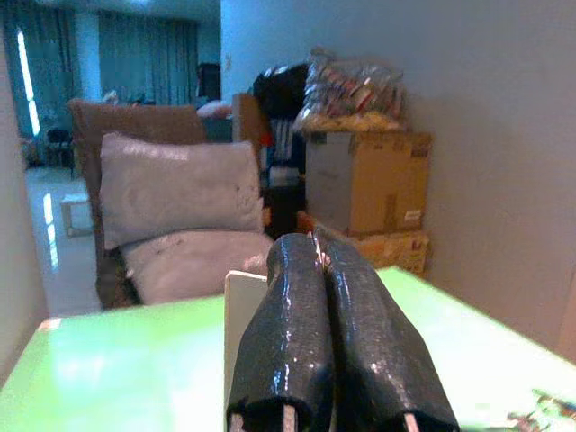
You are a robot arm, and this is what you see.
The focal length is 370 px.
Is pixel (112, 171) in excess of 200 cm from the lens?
no

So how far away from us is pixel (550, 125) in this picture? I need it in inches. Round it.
35 in

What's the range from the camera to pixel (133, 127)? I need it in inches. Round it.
37 in

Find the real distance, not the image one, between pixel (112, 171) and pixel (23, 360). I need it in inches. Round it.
19 in

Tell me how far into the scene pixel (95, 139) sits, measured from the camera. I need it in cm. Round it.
88 cm

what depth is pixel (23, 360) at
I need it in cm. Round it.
45 cm

